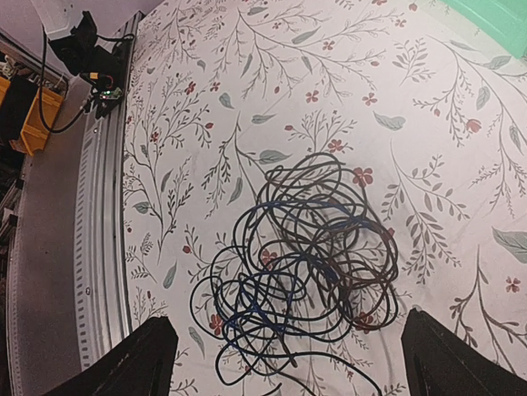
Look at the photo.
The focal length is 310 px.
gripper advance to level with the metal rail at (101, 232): 9 inches
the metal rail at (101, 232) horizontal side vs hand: left
